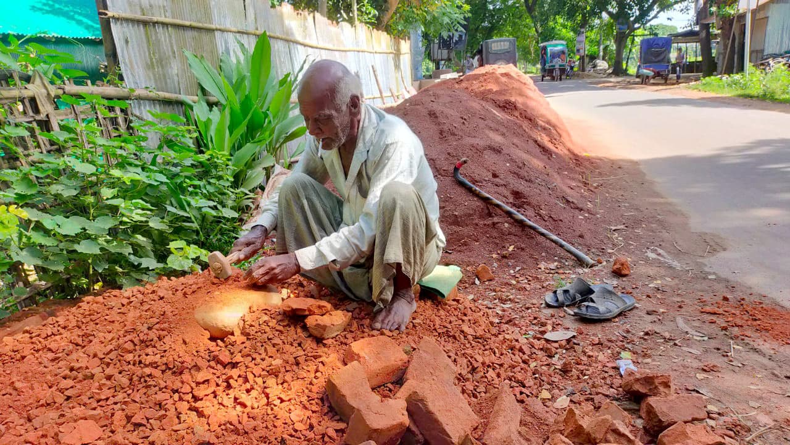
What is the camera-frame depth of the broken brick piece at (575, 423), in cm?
170.7
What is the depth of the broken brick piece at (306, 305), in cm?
220.3
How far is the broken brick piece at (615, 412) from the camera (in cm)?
184.5
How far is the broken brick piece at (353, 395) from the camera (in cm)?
177.3
